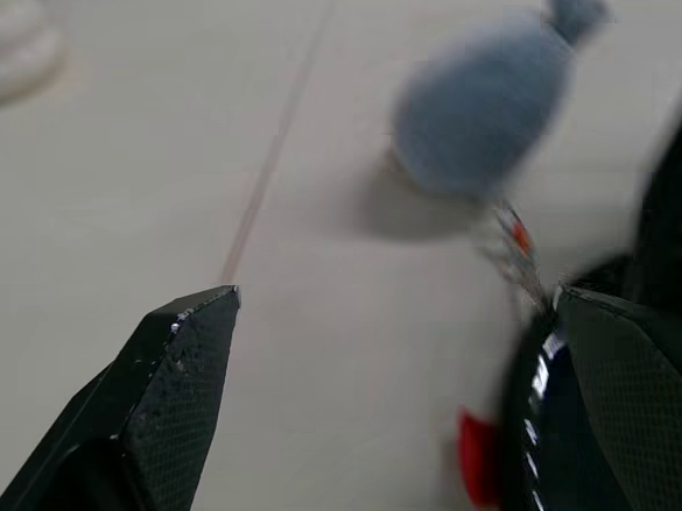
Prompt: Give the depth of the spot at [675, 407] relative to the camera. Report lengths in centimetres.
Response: 6.1 centimetres.

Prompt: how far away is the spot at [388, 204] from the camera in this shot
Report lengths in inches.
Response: 8.7 inches.

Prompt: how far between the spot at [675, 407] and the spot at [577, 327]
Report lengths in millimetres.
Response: 30 millimetres.

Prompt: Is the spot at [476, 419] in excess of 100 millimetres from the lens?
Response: Yes.

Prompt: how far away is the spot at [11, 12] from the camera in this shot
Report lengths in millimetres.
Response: 355 millimetres.

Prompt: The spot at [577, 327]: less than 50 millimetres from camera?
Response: No.

